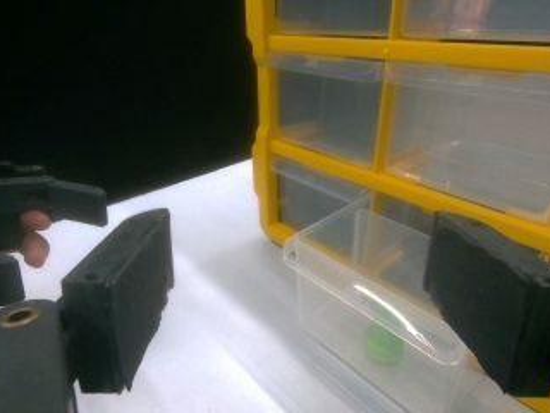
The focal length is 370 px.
- the spot at pixel (x=365, y=257) z-depth (centimetres): 29.7
- the spot at pixel (x=332, y=200) depth (from camera) (centimetres): 34.3
- camera range to the spot at pixel (x=334, y=312) (centimetres): 24.1
- the spot at pixel (x=334, y=312) to the spot at pixel (x=531, y=107) straight line (centimetres): 16.3
